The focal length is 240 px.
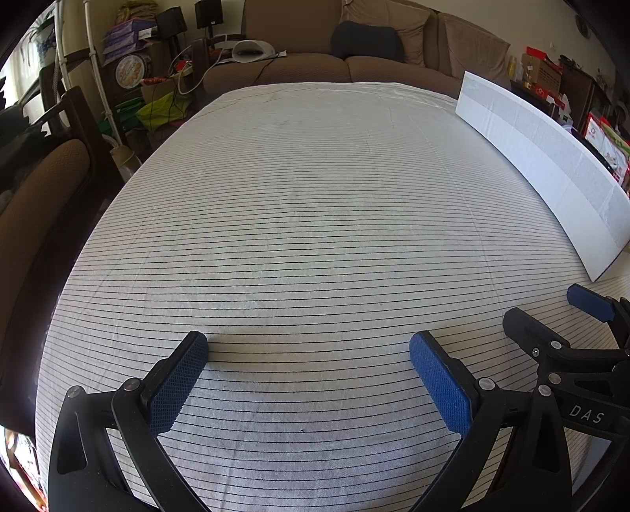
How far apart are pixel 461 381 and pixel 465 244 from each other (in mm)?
120

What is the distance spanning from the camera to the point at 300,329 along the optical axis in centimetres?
11.8

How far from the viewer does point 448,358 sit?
3.14 inches

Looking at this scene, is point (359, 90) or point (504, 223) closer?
point (504, 223)

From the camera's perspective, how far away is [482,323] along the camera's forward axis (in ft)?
0.38

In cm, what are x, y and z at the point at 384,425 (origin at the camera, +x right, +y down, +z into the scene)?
(3.4, 7.4, 8.8)

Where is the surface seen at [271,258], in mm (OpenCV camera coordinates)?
(-23, -2, 144)

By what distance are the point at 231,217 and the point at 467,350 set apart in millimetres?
175

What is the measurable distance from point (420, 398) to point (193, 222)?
0.18m

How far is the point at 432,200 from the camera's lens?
7.12 inches

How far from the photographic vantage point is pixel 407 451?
3.09 inches

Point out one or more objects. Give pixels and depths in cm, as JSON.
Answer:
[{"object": "table", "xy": [315, 205], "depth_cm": 17.3}, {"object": "sofa", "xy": [315, 67], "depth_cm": 73.3}]

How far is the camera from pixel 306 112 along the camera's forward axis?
0.30m

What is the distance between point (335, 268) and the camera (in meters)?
0.14

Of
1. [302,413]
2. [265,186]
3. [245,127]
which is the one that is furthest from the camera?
[245,127]

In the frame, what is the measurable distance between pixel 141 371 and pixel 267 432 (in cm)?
7.6

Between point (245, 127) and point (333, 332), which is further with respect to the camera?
point (245, 127)

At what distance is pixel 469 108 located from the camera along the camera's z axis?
304 millimetres
